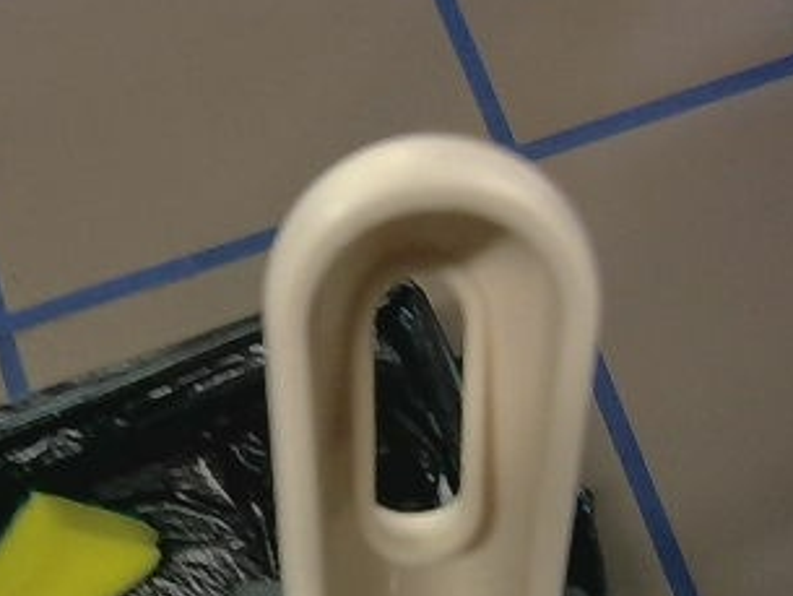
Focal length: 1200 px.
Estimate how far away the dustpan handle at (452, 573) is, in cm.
12.5
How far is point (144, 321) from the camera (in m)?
0.534
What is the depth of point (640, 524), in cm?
49.7
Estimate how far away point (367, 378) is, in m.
0.120
